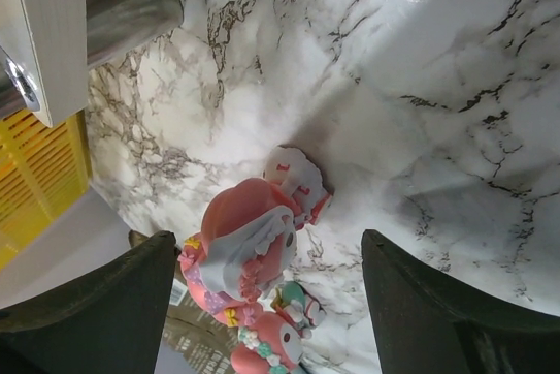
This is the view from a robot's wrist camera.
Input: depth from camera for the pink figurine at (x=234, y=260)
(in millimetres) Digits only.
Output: 142
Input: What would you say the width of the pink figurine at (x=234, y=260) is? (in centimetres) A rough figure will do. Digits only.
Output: 4
